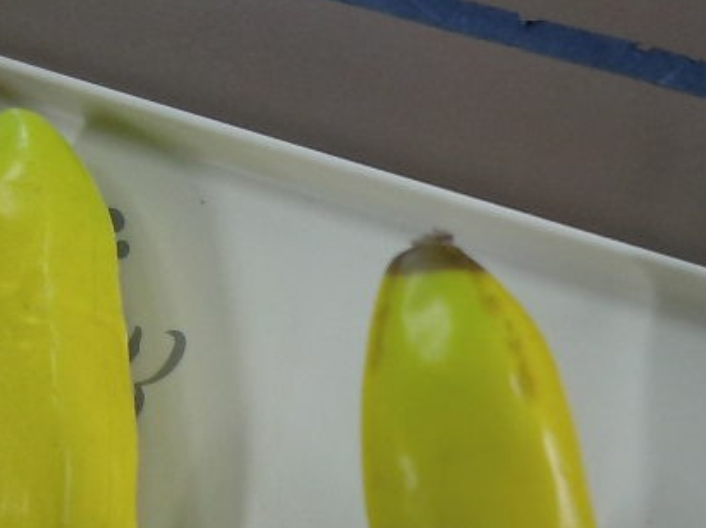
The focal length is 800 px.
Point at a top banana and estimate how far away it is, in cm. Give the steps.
Location: (481, 516)
Edge pixels: (365, 487), (578, 443)
Apparent size = √((578 − 365)² + (487 − 443)²) = 217 px
True size ≈ 3.7 cm
Distance from the camera = focal length × true size / apparent size = 800 × 3.7 / 217 = 13.6 cm
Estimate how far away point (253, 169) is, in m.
0.215
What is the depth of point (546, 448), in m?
0.129
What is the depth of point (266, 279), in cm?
21.1
